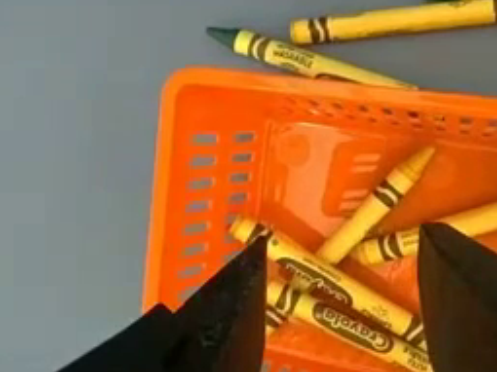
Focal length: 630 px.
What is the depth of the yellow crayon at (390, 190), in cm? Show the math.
True size ≈ 5.2 cm
Edge pixels: (326, 260), (431, 147)
Apparent size = √((431 - 326)² + (260 - 147)²) = 154 px
Distance = focal length · true size / apparent size = 630 · 5.2 / 154 = 21.3 cm
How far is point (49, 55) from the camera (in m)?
0.257
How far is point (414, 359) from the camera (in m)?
0.208
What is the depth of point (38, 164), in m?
0.262
